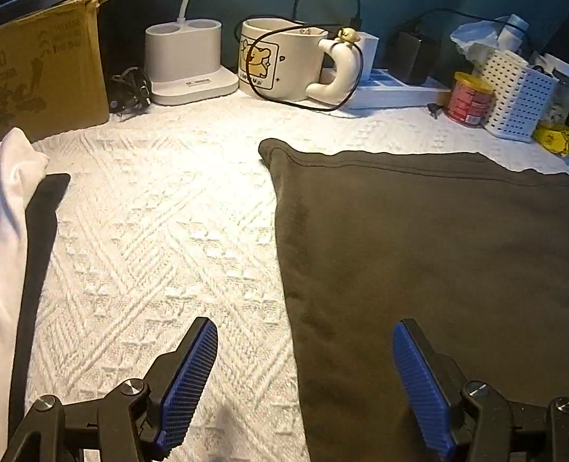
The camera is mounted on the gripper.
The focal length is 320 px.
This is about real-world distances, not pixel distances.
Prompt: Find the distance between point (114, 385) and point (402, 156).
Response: 10.8 inches

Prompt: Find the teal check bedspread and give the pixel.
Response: not in frame

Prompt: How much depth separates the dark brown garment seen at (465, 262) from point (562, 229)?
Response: 1.7 inches

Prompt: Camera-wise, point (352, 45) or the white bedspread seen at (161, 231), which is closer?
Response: the white bedspread seen at (161, 231)

